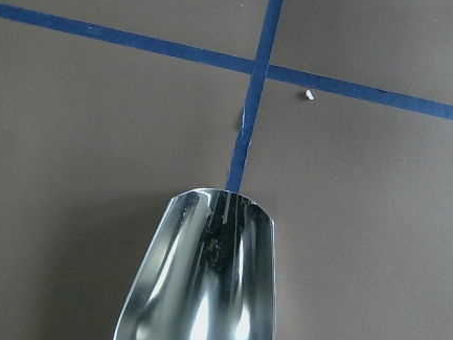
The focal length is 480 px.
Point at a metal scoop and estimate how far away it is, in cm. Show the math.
Pixel: (194, 336)
Endpoints: (123, 306), (274, 306)
Apparent span = 274 − 123 = 151 px
Real span ≈ 9.6 cm
Depth = focal length × real span / apparent span = 480 × 9.6 / 151 = 30.5 cm
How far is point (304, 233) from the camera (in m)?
0.336
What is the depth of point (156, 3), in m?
0.341
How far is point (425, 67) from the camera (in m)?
0.343
